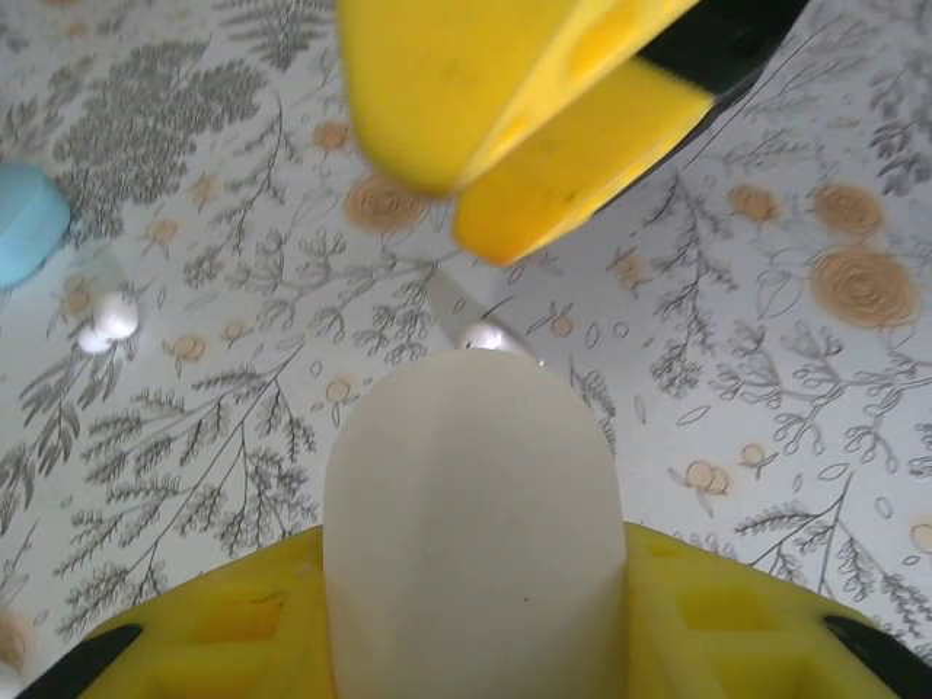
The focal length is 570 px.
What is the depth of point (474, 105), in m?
0.061
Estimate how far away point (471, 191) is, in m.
0.131
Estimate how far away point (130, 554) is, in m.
0.190
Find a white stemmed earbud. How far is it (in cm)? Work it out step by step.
Pixel: (114, 321)
Edges: (95, 353), (126, 297)
Span in the image = √((126 − 95)² + (353 − 297)²) = 64 px
True span ≈ 2.6 cm
Depth = focal length × true span / span in the image = 570 × 2.6 / 64 = 23.2 cm
